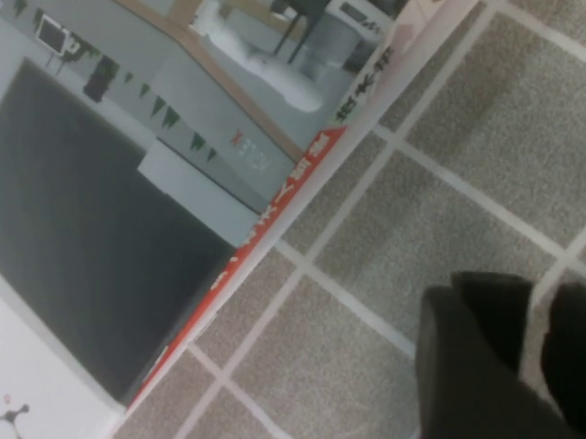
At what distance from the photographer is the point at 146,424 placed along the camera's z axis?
0.167 meters

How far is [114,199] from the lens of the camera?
149 mm

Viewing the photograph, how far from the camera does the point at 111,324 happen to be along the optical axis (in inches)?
5.82

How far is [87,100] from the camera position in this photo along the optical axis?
152 mm

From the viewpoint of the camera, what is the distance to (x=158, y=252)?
0.144 metres

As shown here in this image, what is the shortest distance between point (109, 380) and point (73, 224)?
4.3 centimetres

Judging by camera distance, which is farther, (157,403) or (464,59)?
(157,403)

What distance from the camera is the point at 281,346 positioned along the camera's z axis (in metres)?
0.154

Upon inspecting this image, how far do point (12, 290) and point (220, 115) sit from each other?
0.078 metres

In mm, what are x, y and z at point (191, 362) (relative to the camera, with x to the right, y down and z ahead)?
(-29, 41, 163)

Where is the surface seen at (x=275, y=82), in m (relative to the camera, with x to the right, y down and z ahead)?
(-0.004, -0.033, 0.137)

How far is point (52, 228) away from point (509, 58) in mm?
126

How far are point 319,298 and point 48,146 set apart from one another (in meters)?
0.085

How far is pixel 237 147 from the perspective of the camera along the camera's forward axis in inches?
5.45

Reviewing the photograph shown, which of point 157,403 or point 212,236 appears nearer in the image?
point 212,236

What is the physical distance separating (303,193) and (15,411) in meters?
0.101

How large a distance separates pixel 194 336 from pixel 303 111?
0.240 feet

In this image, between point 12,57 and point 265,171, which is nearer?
point 265,171

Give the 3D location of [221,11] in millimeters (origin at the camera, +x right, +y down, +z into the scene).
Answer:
(-18, -52, 142)

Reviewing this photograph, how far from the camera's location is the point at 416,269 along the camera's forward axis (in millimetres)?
144

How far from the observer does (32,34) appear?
0.522ft
